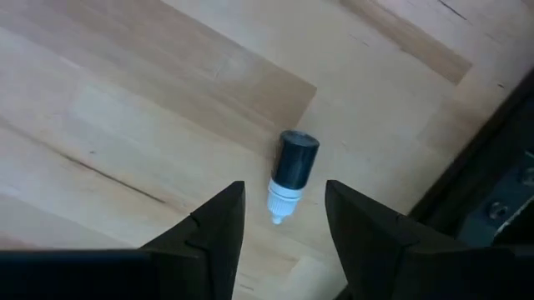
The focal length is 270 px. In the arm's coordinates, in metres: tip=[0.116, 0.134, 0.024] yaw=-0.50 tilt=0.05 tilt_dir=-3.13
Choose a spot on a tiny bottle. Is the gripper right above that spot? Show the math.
Tiny bottle: at (289, 174)
Where the gripper would land: (290, 172)
Error right in the picture ≈ 0.000 m
Error up in the picture ≈ -0.001 m
Picture right, in the arm's axes = (cos(yaw), sin(yaw)) = (cos(-0.50), sin(-0.50)) = (0.878, -0.479)
Picture up, in the arm's axes = (-sin(yaw), cos(yaw)) = (0.479, 0.878)
Move = error right × picture right + error up × picture up = 0.000 × (0.878, -0.479) + (-0.001) × (0.479, 0.878) = (0.000, -0.001) m
Target = tip + move = (0.116, 0.134) + (0.000, -0.001) = (0.116, 0.133) m
Length of the move = √(0.000² + (-0.001)²) = 0.001 m
Lined up (within 0.02 m)? 0.001 < 0.02, so yes
